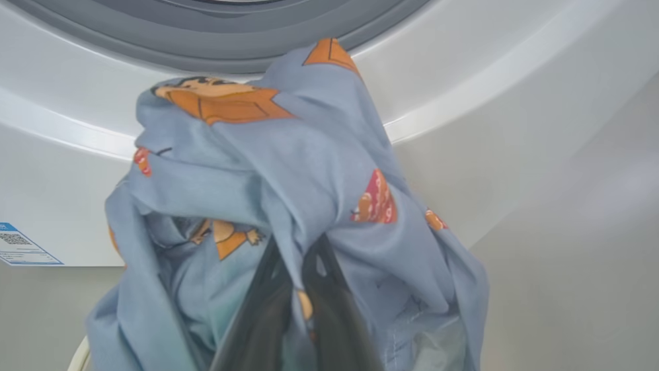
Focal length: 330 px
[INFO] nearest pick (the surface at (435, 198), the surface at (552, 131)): The surface at (552, 131).
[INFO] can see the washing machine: Y.
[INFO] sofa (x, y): Can't see any sofa.
